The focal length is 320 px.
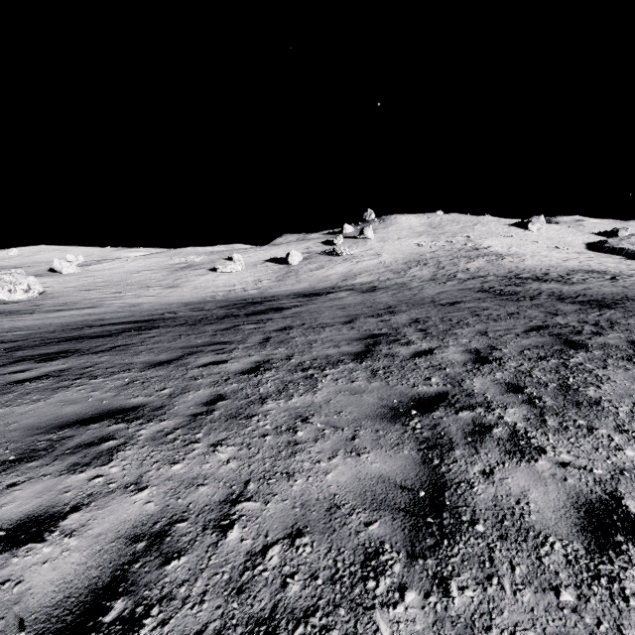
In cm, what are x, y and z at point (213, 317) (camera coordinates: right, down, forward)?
(-459, 2, 1405)

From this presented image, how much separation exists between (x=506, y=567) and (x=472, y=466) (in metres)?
0.94

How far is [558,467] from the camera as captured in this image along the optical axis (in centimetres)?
270

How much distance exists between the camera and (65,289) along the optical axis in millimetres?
35219

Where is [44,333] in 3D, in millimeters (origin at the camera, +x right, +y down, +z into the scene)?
(-10520, 630, 12219)

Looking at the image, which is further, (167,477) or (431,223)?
(431,223)

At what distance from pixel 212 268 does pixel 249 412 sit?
146ft

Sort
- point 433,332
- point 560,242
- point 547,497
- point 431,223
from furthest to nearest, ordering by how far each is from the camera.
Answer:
1. point 431,223
2. point 560,242
3. point 433,332
4. point 547,497

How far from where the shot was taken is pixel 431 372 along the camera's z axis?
512 cm

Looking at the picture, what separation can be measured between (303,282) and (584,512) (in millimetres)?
35058

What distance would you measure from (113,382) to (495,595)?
5820 millimetres

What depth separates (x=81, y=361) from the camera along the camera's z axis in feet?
23.2

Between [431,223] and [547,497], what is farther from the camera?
[431,223]

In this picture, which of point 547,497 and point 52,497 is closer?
point 547,497

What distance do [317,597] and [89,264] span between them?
62313 mm

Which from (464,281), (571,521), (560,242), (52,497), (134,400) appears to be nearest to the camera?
(571,521)

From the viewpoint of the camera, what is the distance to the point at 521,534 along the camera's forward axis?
6.86 ft

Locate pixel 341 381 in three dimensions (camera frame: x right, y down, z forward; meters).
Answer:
(0.38, 0.99, 4.93)

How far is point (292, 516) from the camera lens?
2.34m

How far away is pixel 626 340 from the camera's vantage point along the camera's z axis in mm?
6293

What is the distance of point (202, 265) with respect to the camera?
48312 mm

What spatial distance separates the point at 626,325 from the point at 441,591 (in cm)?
891

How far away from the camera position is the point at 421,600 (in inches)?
67.9
